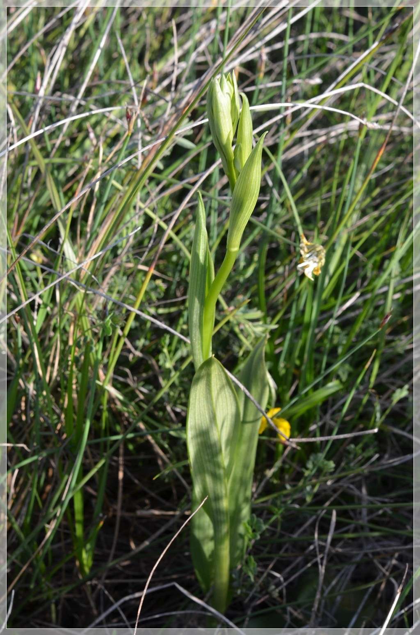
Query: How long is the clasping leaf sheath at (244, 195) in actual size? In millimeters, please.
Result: About 43 mm.
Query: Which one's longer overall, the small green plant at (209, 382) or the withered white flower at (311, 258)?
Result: Probably the small green plant.
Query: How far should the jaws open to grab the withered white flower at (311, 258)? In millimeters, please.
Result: Maybe 11 mm.
